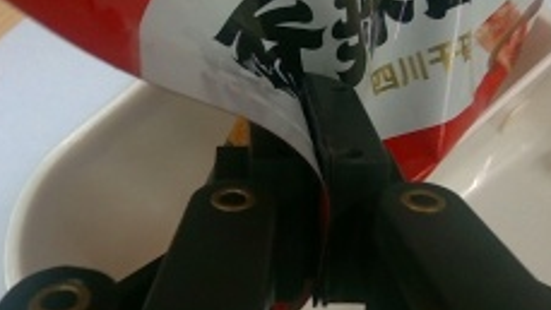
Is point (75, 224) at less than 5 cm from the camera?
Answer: nope
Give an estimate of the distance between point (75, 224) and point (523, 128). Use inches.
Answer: about 6 in
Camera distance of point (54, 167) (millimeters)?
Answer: about 106 mm
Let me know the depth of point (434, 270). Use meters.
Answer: about 0.06 m
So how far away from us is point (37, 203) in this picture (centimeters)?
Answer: about 10 cm
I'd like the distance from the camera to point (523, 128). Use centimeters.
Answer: about 17 cm
